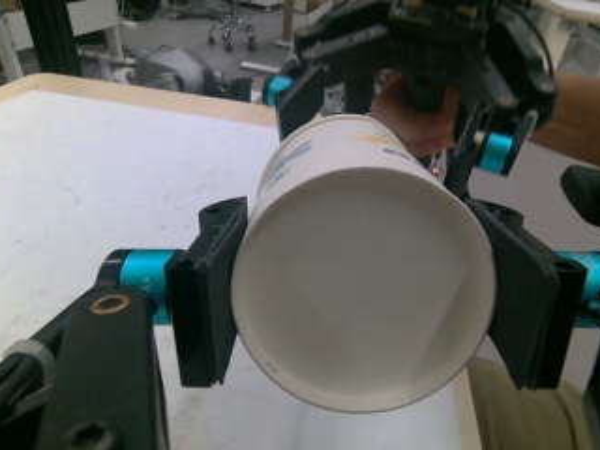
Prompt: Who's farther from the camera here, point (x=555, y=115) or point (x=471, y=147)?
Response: Point (x=555, y=115)

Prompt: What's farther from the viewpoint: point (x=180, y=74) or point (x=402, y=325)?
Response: Point (x=180, y=74)

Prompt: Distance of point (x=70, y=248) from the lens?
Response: Approx. 0.307 metres

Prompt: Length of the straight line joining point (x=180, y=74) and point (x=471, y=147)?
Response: Approx. 1.908 metres

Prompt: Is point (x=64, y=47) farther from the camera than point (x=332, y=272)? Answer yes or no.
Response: Yes

